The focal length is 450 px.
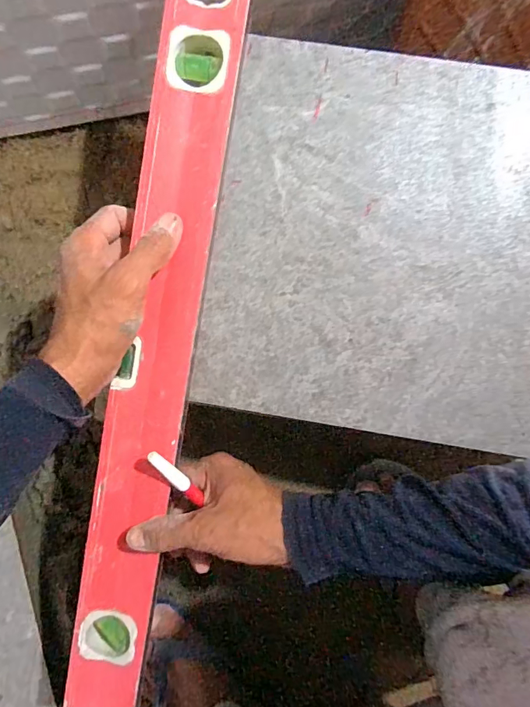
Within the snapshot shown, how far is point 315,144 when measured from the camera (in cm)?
35.2

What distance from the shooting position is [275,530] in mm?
315

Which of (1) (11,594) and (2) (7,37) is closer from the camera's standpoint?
(2) (7,37)

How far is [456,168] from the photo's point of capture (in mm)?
353

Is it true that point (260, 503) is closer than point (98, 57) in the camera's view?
Yes

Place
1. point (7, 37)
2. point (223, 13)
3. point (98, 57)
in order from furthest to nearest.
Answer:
point (98, 57) > point (7, 37) > point (223, 13)

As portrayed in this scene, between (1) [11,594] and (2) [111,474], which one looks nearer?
(2) [111,474]

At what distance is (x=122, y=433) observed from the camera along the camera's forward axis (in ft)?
1.120

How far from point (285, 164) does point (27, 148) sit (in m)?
0.312

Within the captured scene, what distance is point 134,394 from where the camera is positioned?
1.113ft

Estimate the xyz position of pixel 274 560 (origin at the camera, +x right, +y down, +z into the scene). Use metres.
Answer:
(0.006, 0.145, 0.314)

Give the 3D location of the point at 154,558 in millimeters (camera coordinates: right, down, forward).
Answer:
(-88, 161, 349)

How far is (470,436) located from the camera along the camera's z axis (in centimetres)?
36.5

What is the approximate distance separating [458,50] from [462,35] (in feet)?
0.041

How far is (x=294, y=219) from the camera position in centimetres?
35.5

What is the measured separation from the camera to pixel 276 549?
1.031 ft

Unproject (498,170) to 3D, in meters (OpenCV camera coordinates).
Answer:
(0.176, -0.138, 0.354)

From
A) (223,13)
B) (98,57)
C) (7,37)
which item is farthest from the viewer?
(98,57)

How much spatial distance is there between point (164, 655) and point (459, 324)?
43.8 centimetres

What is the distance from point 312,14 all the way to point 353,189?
0.701 ft

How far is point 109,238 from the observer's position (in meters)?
0.336

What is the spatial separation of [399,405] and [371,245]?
12.7cm

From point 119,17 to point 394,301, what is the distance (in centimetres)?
31.7
